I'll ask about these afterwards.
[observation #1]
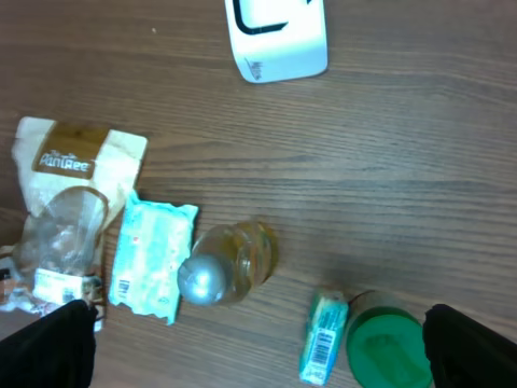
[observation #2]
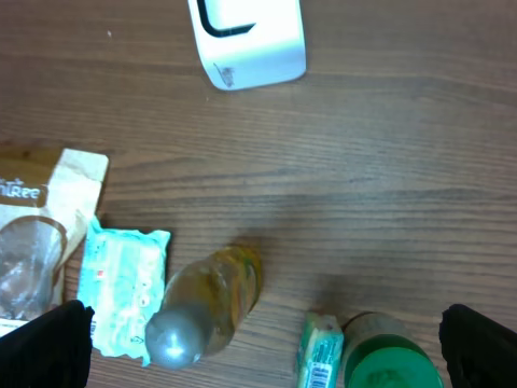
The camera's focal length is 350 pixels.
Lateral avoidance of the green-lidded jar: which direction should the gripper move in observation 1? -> Left.
